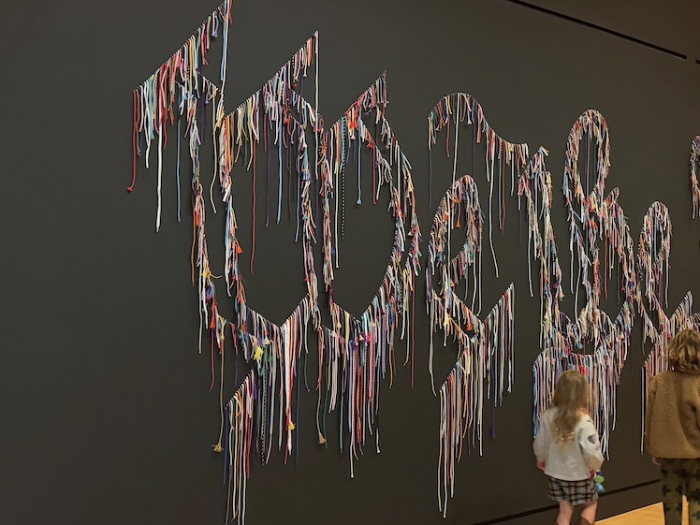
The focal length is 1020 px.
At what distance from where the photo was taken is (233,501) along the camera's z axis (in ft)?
13.8

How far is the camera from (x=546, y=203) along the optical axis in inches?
217

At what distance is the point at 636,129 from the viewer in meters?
6.21

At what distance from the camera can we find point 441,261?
4.94 m

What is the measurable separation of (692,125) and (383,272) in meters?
3.15

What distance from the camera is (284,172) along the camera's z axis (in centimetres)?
437

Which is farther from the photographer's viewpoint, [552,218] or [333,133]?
[552,218]

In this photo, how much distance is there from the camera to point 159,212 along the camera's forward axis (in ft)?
13.3

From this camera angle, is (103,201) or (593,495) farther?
(593,495)

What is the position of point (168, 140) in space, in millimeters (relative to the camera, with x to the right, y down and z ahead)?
(-692, -472, 4073)

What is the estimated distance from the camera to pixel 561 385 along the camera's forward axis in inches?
188

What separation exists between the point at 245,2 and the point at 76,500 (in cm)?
206

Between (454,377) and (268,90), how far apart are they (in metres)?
1.66

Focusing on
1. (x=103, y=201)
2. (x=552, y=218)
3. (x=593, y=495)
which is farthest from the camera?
(x=552, y=218)

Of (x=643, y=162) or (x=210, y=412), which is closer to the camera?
(x=210, y=412)

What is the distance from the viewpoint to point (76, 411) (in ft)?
12.7

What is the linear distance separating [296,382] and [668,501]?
188 cm

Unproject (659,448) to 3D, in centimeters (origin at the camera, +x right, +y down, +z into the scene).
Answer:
(148, 89, 474)

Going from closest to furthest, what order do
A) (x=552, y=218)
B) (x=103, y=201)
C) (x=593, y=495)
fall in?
(x=103, y=201) → (x=593, y=495) → (x=552, y=218)

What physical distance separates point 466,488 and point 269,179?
1.85m

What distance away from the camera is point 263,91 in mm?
4336

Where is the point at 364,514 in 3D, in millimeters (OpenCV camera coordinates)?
(69, 1125, 4592)

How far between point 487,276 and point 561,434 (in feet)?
3.00
